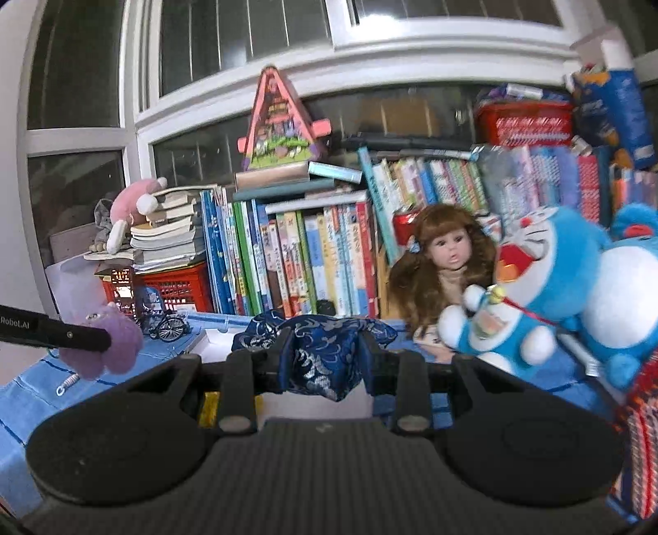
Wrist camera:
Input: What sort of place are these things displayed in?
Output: A ledge beside white-framed windows
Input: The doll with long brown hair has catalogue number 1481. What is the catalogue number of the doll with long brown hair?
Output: The doll's catalogue number is 1481.
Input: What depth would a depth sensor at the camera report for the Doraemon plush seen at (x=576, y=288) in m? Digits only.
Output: 0.242
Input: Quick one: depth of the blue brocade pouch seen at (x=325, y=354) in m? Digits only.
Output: 0.128
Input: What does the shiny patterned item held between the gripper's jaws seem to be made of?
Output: Shiny woven fabric
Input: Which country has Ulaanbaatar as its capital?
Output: Ulaanbaatar is the capital of Mongolia.
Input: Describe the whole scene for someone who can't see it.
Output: A black gripper reaches toward a window ledge crowded with books, soft toys, a long-haired doll and red baskets. White-framed windows run behind everything, and a dark blue patterned cloth item sits at the gripper's jaws.
